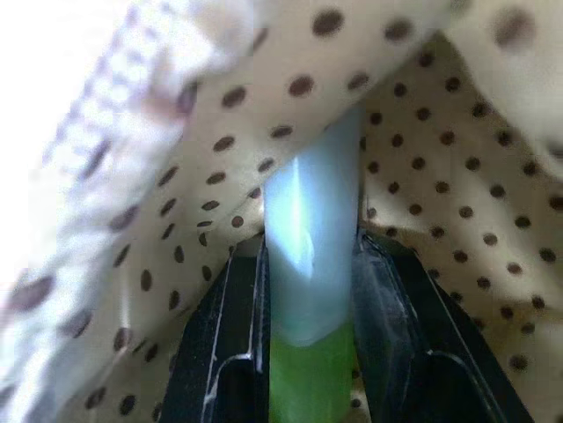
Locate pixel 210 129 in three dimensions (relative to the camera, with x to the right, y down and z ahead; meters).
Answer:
(-0.012, -0.015, 0.062)

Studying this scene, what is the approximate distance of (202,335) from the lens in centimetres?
6.4

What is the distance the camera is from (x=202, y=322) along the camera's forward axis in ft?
0.21

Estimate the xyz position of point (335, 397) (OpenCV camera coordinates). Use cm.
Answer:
(1.7, 5.4, 9.9)

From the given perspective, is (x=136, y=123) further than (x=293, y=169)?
No

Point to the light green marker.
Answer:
(312, 202)

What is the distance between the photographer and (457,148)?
3.61 inches

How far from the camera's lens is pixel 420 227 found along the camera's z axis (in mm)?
101

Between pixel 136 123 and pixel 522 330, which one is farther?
pixel 522 330

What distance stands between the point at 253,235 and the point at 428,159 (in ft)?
0.17

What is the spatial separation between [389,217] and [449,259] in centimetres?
2.1

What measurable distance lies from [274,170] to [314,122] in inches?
0.55

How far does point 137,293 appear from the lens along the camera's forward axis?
0.234 feet

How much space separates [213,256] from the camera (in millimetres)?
91

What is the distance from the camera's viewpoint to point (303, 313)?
8.8 cm

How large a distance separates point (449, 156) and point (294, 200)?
46 mm

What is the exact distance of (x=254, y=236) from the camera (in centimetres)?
8.9
